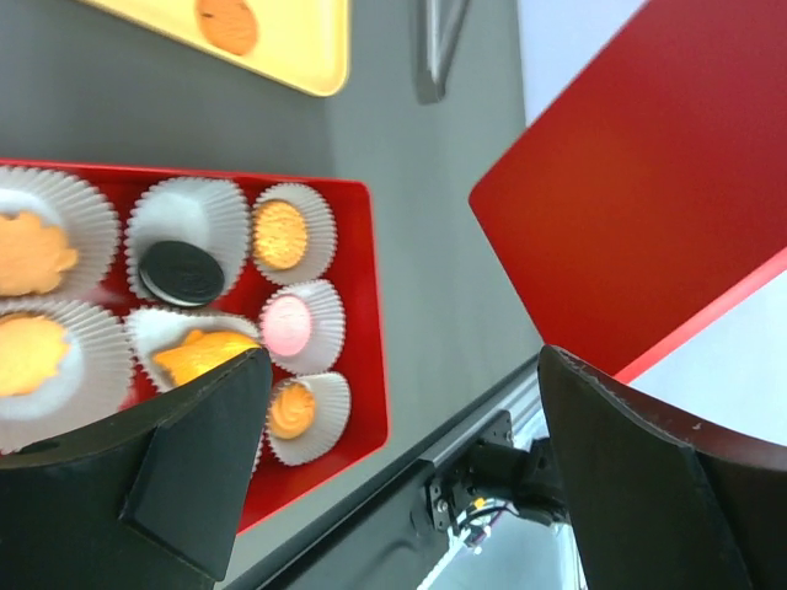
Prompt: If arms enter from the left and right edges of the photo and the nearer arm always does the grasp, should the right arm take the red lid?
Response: yes

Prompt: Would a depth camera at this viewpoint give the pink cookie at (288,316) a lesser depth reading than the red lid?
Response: no

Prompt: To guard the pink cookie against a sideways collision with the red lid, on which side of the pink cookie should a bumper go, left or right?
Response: right

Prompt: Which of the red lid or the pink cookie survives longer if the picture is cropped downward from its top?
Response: the pink cookie

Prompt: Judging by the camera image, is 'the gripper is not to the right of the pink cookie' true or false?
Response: false

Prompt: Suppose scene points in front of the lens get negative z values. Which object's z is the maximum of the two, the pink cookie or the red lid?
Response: the red lid

